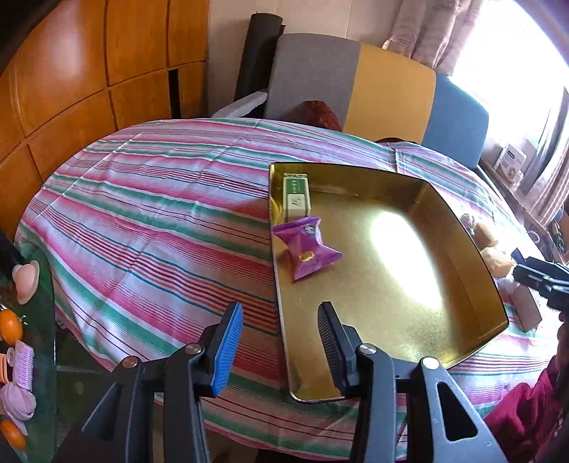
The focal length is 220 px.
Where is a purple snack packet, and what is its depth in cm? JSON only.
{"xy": [301, 235], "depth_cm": 21.8}
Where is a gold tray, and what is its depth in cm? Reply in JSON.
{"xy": [411, 282], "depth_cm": 23.7}
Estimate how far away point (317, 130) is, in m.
0.476
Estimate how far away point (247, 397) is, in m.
0.151
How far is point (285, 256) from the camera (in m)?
0.244
